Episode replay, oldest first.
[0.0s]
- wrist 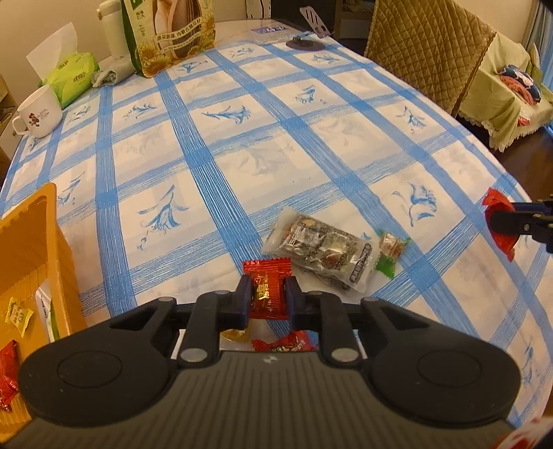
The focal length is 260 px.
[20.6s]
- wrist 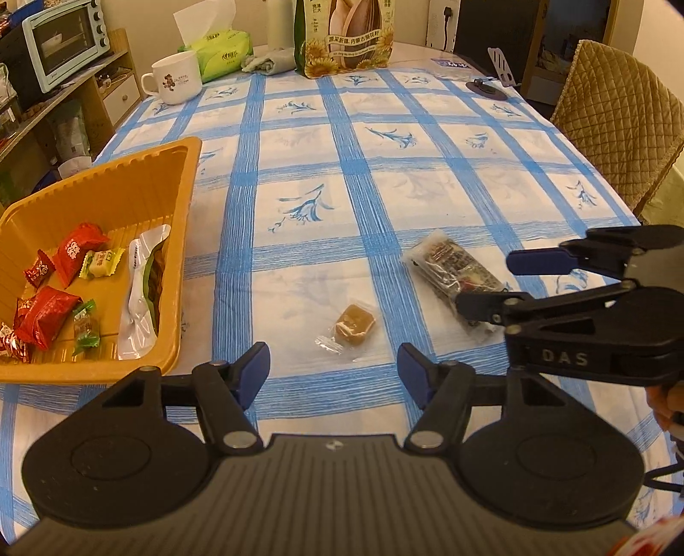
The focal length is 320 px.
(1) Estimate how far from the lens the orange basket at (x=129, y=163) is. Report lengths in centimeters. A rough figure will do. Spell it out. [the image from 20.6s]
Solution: Twenty-four centimetres
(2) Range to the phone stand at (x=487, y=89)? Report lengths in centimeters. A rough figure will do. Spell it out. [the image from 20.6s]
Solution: Fifty centimetres
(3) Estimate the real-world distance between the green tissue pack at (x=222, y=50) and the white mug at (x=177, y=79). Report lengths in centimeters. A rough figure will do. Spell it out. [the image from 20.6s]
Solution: Fifteen centimetres
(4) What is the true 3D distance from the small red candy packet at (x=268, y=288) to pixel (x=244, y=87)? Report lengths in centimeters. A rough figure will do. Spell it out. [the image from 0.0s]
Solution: Thirty-three centimetres
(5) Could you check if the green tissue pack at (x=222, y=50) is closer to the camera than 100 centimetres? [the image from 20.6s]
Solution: Yep
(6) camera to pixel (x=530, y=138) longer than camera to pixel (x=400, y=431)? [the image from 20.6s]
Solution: Yep
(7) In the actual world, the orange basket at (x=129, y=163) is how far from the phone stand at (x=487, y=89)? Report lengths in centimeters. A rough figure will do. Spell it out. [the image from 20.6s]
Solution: Sixty-one centimetres
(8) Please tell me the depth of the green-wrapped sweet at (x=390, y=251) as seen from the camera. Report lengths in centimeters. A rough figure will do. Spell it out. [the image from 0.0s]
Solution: Nineteen centimetres
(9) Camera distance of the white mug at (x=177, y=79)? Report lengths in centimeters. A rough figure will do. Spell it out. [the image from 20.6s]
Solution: Forty-two centimetres
